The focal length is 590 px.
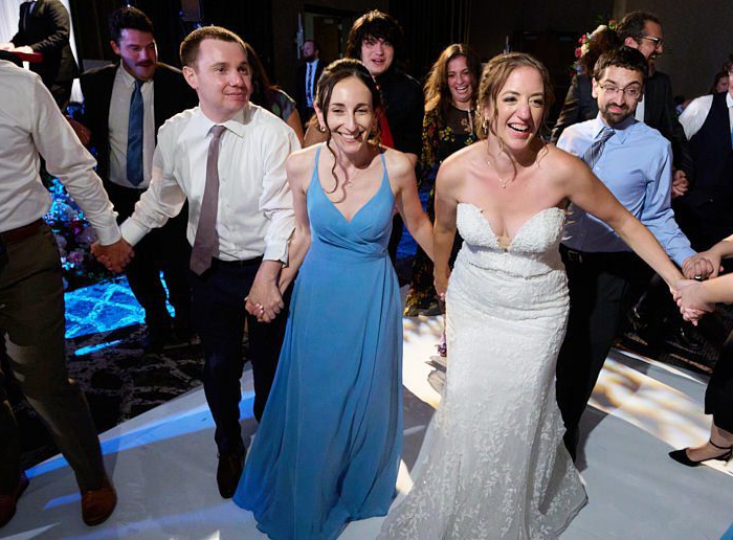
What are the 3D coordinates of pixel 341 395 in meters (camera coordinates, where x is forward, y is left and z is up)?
(2.29, 0.08, -0.48)

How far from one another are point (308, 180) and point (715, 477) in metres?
2.35

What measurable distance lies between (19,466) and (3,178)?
4.05 ft

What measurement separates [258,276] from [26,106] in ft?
3.14

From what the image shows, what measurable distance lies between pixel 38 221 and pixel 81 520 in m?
1.24

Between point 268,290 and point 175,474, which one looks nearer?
point 268,290

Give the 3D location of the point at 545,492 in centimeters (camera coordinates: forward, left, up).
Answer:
(229, -73, -90)

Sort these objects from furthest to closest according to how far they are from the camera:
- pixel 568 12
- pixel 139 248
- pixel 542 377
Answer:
pixel 568 12, pixel 139 248, pixel 542 377

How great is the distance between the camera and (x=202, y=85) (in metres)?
2.48

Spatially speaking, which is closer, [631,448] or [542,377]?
[542,377]

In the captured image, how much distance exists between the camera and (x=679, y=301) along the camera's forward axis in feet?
6.45

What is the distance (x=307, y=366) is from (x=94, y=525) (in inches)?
45.4

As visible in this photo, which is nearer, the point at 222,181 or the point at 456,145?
the point at 222,181

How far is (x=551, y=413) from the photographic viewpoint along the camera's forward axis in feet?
7.11

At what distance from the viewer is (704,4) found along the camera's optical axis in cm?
1052

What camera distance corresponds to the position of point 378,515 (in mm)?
2538

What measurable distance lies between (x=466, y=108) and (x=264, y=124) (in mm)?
2116

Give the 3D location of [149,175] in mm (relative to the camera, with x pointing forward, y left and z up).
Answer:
(4050, 1329, 592)

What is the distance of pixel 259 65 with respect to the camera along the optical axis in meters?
3.33

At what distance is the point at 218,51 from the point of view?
2.44 m

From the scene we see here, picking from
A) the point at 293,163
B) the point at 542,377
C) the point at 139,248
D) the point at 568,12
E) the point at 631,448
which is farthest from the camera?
the point at 568,12

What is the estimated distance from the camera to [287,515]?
7.99 feet

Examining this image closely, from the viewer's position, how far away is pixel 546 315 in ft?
6.62
